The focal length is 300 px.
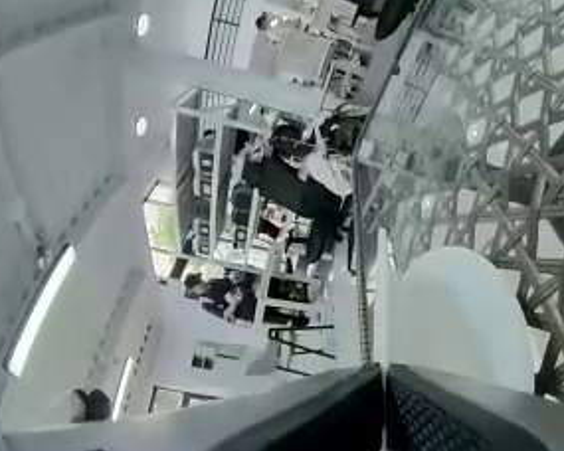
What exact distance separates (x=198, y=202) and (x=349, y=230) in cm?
182.9

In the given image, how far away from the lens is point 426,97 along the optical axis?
1.002 ft

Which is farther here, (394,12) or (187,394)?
(187,394)

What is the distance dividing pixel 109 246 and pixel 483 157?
15.870ft

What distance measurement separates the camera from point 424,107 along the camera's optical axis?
1.008ft

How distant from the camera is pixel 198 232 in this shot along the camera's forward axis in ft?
12.423

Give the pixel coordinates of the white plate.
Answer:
(462, 309)

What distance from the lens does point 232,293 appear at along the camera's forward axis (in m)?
3.633

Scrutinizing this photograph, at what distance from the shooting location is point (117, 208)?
13.774ft

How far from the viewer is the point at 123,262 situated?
4.829m

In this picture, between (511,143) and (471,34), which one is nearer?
(511,143)

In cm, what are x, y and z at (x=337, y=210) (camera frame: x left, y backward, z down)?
(-43.4, -238.1, -12.0)

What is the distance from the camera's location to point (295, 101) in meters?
2.822

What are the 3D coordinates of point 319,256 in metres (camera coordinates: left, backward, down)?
(-0.276, -2.272, 0.232)

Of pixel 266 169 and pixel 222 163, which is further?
pixel 222 163

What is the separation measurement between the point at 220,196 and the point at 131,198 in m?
1.628

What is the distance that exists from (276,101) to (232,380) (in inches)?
206.02

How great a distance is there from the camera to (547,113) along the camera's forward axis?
12.8cm
